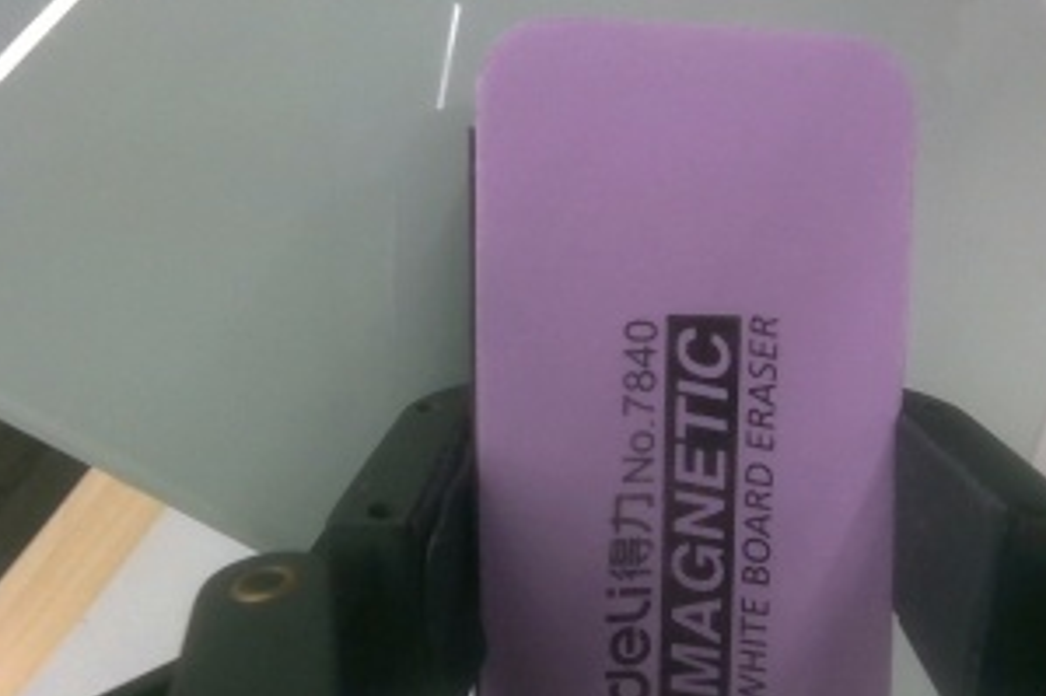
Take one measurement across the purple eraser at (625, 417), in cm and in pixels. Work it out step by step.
Actual size ≈ 4.4 cm
Edge pixels: (477, 417), (893, 417)
Apparent size = 893 - 477 = 416 px
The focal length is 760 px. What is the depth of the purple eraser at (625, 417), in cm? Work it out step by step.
Depth = focal length × actual size / apparent size = 760 × 4.4 / 416 = 8.0 cm
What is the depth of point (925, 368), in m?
0.177
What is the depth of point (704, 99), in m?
0.076
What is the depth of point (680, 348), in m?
0.076
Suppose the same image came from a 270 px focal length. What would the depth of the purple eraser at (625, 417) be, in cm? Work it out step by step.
Depth = focal length × actual size / apparent size = 270 × 4.4 / 416 = 2.9 cm
